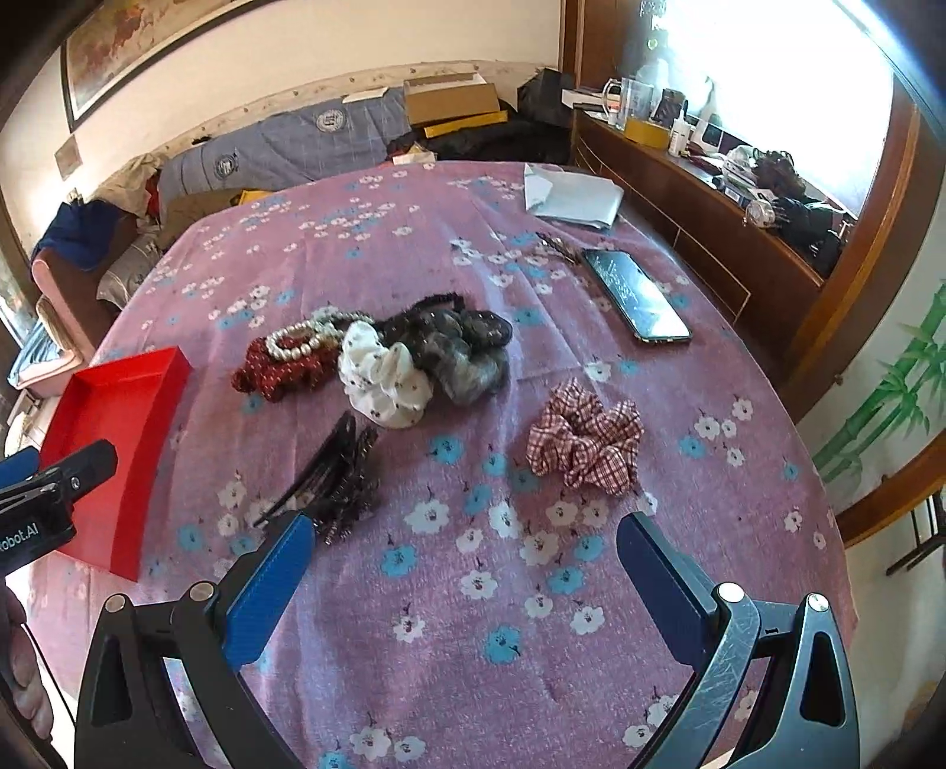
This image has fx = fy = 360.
- How much jaw opening does the white scrunchie require?
- Approx. 2.6 in
- Looking at this photo, what's the depth of the white scrunchie?
- Approx. 9.1 in
- What is the distance between the camera and the phone?
- Approx. 13.8 in
